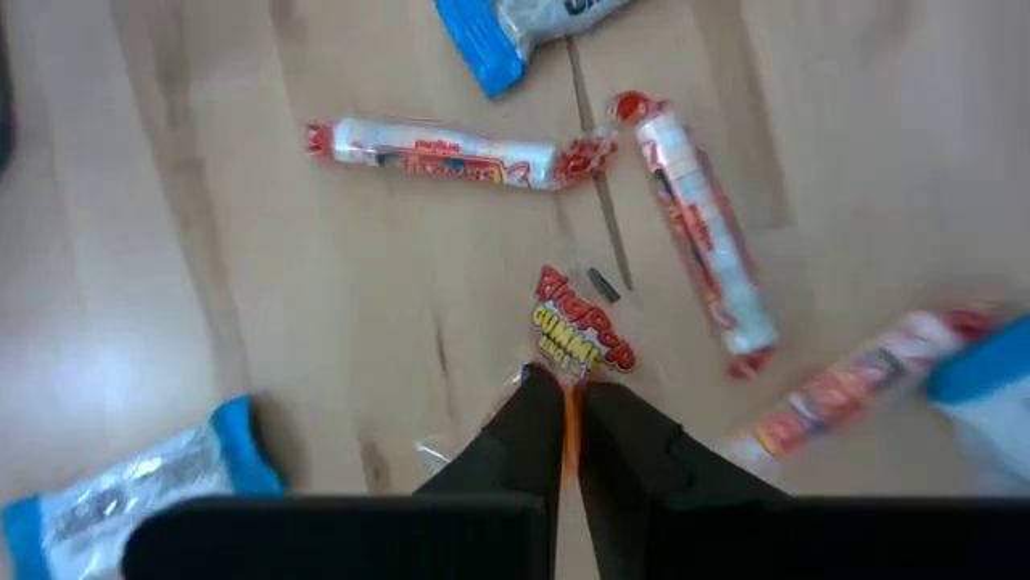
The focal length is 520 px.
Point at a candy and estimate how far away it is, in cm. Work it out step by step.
Location: (420, 147)
Edges: (308, 146), (607, 162)
Size in pixels = √((607 − 308)² + (162 − 146)²) = 299 px
Physical size ≈ 8.7 cm
Distance = focal length × physical size ÷ size in pixels = 520 × 8.7 ÷ 299 = 15.1 cm
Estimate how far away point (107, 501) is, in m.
0.16
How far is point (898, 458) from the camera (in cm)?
12.7
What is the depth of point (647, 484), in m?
0.06
